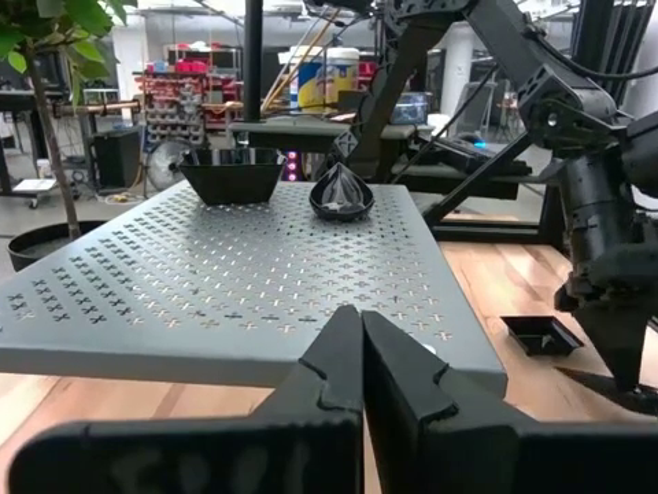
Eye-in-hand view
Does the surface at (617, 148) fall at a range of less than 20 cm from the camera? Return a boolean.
False
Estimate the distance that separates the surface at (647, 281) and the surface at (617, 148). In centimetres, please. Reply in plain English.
Roughly 11.6 cm in a straight line.
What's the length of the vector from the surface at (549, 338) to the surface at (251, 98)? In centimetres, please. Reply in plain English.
approx 82.6 cm
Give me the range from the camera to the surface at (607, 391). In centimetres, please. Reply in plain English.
Roughly 39.7 cm from the viewpoint.
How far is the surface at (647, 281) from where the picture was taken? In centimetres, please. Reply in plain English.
Approximately 34.7 cm.
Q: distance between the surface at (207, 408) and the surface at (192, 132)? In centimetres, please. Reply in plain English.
Around 334.5 cm, point to point.
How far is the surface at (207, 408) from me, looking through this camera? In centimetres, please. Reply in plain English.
About 35.8 cm.
